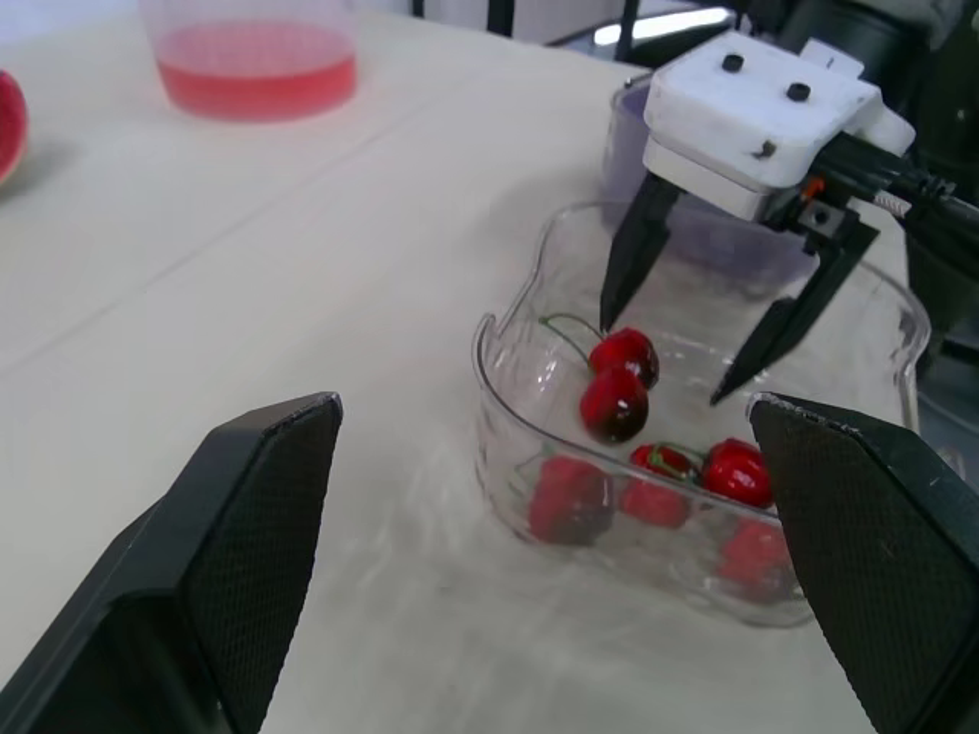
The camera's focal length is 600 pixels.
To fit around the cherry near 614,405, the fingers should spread 2.9 cm.
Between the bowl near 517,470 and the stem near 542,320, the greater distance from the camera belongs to the stem.
